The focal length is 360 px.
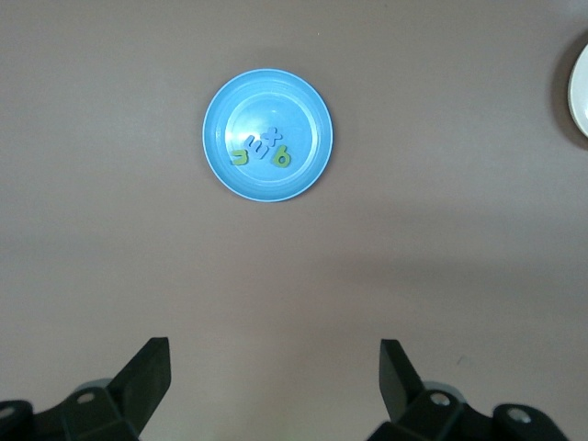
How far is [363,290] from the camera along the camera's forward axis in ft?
2.000

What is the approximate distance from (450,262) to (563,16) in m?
0.414

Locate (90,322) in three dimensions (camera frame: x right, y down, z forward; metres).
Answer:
(-0.361, 0.172, 0.618)

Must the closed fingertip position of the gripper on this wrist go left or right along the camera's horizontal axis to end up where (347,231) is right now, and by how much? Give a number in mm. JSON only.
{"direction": "right", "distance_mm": 95}

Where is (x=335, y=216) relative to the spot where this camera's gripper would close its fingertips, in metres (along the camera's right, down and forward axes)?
(0.074, -0.076, 0.425)

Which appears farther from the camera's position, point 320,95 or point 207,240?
point 207,240

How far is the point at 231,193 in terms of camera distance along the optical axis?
1.910ft

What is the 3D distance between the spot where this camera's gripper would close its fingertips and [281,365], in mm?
504

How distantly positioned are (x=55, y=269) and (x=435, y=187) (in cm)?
65.4

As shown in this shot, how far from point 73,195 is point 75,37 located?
0.245m

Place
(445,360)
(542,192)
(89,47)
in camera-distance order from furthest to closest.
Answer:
(445,360) > (542,192) > (89,47)

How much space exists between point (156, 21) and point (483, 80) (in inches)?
20.30

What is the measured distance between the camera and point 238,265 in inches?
23.70

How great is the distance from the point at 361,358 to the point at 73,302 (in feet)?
1.683

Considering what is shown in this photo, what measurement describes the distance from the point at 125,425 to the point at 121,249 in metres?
0.571

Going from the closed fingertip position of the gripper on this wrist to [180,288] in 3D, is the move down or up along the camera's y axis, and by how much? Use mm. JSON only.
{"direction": "down", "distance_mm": 48}

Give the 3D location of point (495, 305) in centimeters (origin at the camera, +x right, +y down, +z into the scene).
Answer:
(34.6, 14.1, 61.5)

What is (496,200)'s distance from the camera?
23.06 inches

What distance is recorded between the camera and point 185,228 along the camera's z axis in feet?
1.940

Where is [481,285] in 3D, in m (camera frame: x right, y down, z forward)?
(0.318, 0.105, 0.609)

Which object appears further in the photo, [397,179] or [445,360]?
[445,360]

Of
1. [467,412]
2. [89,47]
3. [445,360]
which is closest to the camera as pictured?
[467,412]

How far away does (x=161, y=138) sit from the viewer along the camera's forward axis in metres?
0.568

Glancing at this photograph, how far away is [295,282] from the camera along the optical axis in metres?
0.607

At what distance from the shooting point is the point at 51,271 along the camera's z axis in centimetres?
60.3

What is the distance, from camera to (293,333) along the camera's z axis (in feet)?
2.041
